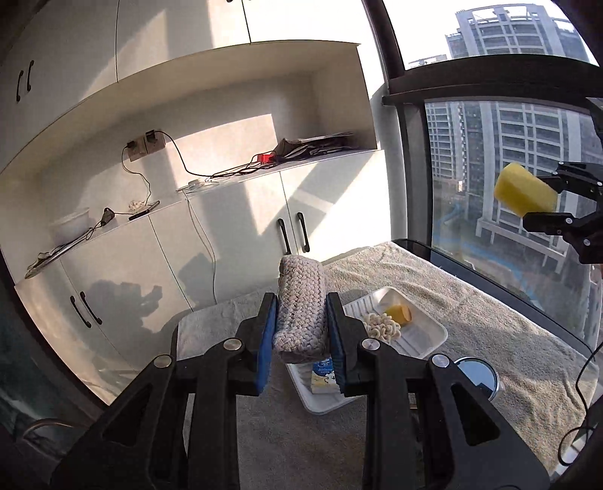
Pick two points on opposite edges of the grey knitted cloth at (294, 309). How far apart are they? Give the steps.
Actual size ≈ 2.2 cm
Edge pixels: (278, 309), (325, 309)
Size in the image = 325 − 278 = 47 px
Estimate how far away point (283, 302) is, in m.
0.108
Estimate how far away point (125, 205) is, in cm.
80.8
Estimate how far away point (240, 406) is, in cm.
31.5
